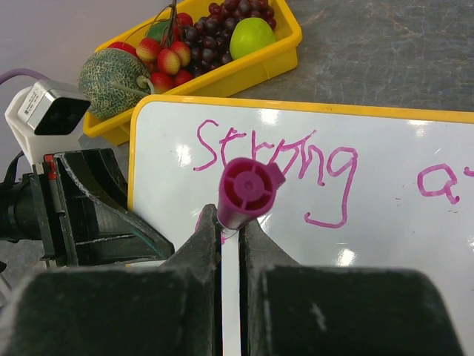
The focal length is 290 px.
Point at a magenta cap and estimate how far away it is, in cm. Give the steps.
Pixel: (249, 185)
Edges: (219, 190), (274, 199)
Size in the image = sqrt((274 - 219)**2 + (199 - 190)**2) = 56 px
Physical size ~ 1.3 cm
Distance from the camera = focal length * physical size / size in the image = 290 * 1.3 / 56 = 6.7 cm
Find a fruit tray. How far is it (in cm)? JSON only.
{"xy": [277, 58], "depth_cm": 42.2}
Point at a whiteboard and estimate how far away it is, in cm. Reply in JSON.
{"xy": [378, 190], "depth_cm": 16.9}
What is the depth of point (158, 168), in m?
0.24
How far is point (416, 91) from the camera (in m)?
0.36
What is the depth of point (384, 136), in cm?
16.4
